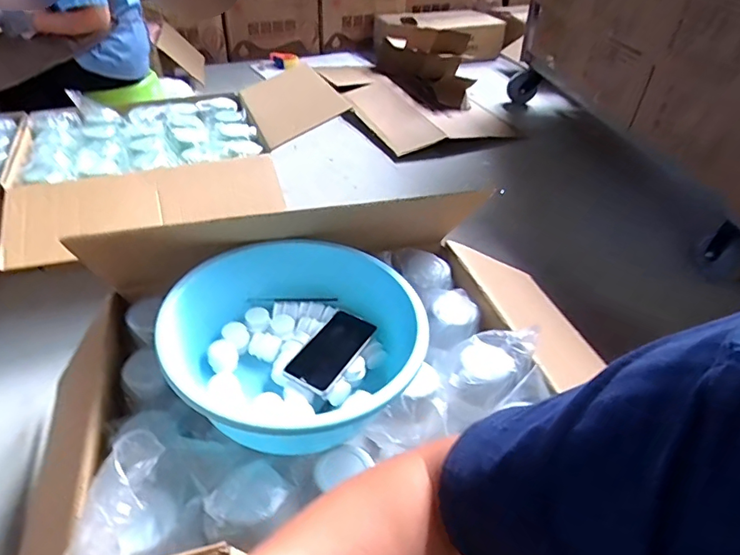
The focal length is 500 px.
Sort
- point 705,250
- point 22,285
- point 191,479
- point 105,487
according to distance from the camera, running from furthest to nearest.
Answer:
1. point 705,250
2. point 22,285
3. point 191,479
4. point 105,487

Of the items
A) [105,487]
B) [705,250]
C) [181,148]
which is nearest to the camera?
[105,487]

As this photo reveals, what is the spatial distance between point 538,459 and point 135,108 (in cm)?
176.9

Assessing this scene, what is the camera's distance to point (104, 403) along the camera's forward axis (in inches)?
28.87

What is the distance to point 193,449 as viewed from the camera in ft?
2.084

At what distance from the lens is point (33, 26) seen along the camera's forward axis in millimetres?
1565

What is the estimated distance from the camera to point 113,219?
3.831 feet

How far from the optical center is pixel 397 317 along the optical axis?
803 mm

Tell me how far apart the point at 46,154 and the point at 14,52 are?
0.569 meters

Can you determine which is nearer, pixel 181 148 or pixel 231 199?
pixel 231 199

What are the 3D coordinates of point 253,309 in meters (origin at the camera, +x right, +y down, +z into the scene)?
(-0.194, 0.052, 0.820)

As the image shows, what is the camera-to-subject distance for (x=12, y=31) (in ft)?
5.210

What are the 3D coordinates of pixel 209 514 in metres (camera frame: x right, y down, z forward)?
(-0.186, 0.273, 0.569)

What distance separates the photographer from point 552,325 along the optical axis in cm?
109.3

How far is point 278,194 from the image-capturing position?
136.2cm

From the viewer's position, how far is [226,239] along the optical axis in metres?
0.769

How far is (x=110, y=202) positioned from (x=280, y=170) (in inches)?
39.80

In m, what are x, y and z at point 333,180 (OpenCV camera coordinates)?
(-0.153, -0.398, 2.050)

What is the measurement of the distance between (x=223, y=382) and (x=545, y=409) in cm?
52.5

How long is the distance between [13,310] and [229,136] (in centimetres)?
76.3

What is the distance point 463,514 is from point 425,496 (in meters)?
0.026

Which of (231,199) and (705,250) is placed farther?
(705,250)

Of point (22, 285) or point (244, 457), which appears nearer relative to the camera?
point (244, 457)
